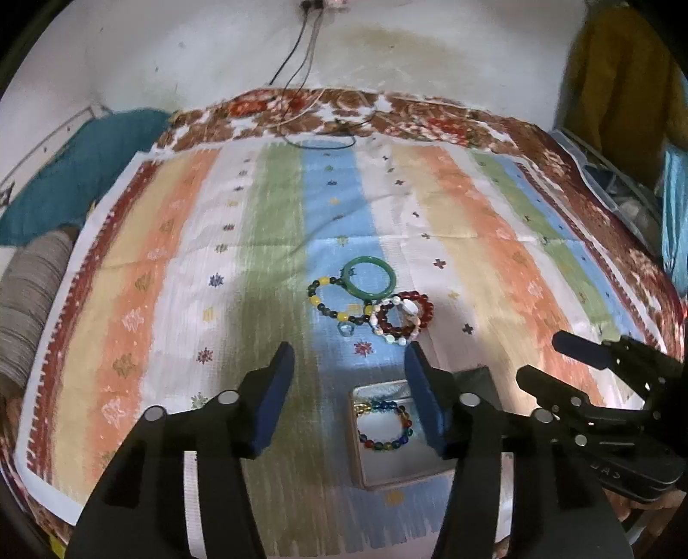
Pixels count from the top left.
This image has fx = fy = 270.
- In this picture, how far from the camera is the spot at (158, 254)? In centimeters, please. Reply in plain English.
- From the viewpoint of this photo, the spot at (158, 254) is 35.7 centimeters away.
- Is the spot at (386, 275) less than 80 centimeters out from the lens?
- yes
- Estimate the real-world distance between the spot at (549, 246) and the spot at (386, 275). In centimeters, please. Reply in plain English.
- In the real scene, the spot at (549, 246) and the spot at (386, 275) are separated by 42.6 centimeters, point to point.
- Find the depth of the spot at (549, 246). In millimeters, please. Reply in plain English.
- The range from the camera to the spot at (549, 246) is 474 millimeters.
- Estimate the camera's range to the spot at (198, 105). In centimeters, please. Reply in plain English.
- Relative to the camera, the spot at (198, 105) sits at a depth of 70.1 centimeters.
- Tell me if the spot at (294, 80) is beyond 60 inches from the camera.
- no
